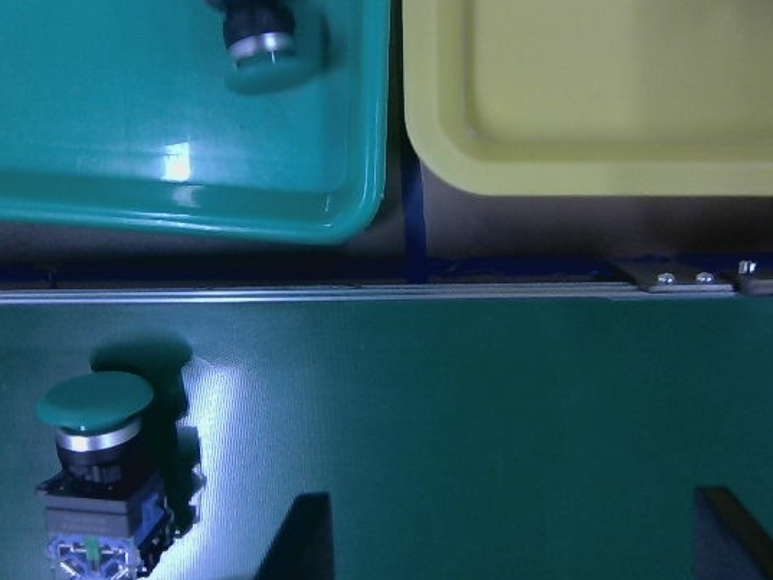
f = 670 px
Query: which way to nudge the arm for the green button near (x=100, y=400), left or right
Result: Left
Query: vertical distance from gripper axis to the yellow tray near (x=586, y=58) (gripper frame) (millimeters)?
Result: Up 136mm
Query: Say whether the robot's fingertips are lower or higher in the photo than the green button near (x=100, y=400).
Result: Lower
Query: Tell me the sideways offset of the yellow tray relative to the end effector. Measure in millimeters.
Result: Right 44mm
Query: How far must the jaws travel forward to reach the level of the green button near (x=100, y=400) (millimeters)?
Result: 88mm
